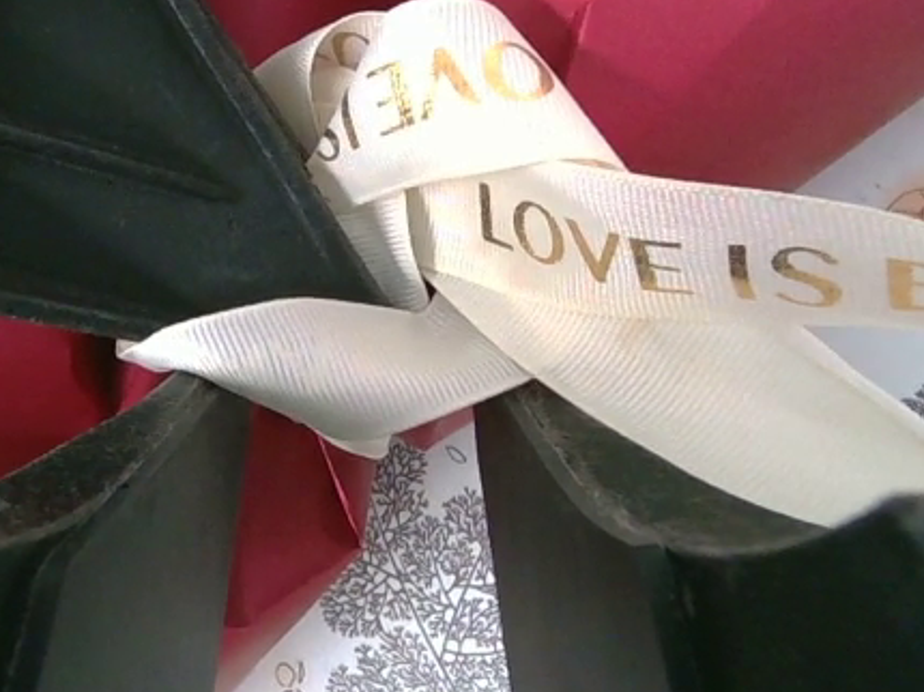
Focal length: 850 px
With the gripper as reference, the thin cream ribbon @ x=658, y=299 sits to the right.
